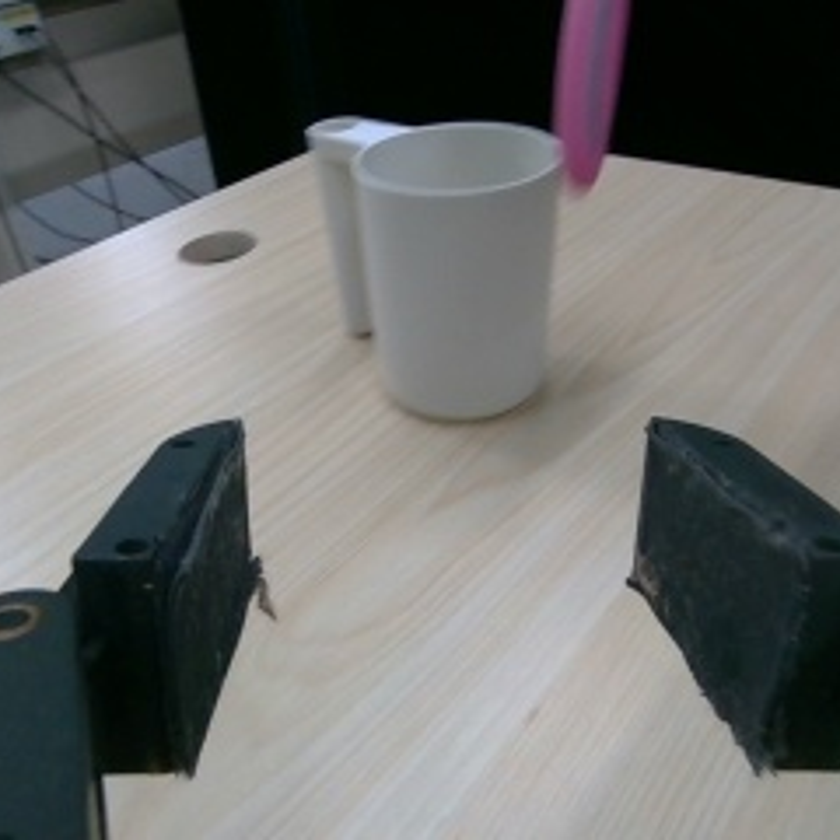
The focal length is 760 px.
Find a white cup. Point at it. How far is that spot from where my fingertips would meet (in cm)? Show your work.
Where the fingertips would meet: pixel (449, 470), depth ≈ 11.4 cm
White cup: pixel (481, 285), depth ≈ 26.3 cm
Forward = object depth - fingertip depth = 26.3 - 11.4 = 14.9 cm
Right of the fingertips ≈ 2.4 cm
Down from the fingertips ≈ -5.4 cm
Straight-line distance = sqrt(forward^2 + right^2 + down^2) = sqrt(14.9^2 + 2.4^2 + (-5.4)^2) = 16.0 cm
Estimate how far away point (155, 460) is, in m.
0.091
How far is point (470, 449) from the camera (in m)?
0.290
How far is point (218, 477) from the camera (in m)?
0.090
